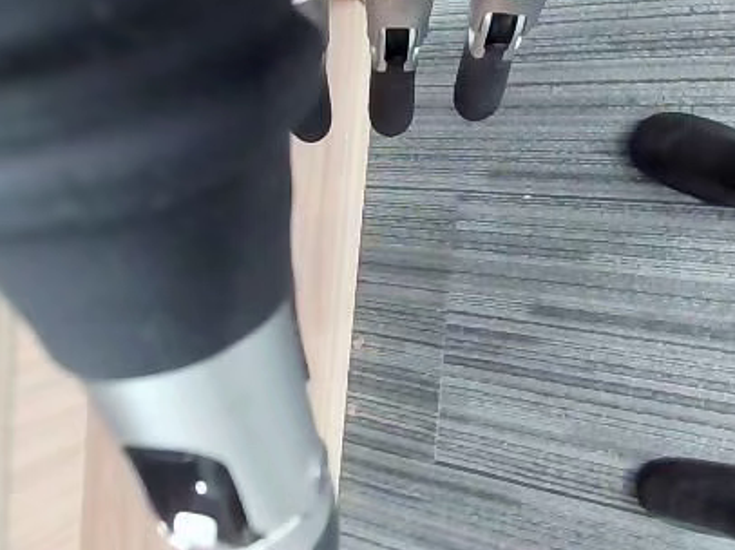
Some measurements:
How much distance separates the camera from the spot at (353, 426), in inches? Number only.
27.6
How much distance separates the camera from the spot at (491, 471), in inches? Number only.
25.4
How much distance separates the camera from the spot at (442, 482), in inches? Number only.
26.2
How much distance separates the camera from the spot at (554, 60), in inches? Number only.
23.4
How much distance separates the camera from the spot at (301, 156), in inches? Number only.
25.3
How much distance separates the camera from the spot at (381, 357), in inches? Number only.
26.9
